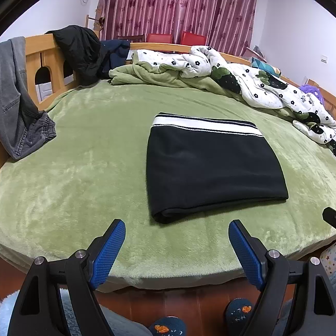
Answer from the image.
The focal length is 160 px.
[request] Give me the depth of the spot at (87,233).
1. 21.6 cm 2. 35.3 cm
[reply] 1. 21.6 cm
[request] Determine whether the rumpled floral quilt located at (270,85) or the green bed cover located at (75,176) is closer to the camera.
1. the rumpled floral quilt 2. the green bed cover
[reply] 2. the green bed cover
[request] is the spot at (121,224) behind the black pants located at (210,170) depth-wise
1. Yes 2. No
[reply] 2. No
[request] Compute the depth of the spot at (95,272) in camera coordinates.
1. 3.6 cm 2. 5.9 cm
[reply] 2. 5.9 cm
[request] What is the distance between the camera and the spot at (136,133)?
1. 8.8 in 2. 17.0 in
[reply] 2. 17.0 in
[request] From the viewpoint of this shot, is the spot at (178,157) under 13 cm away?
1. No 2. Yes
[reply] 1. No
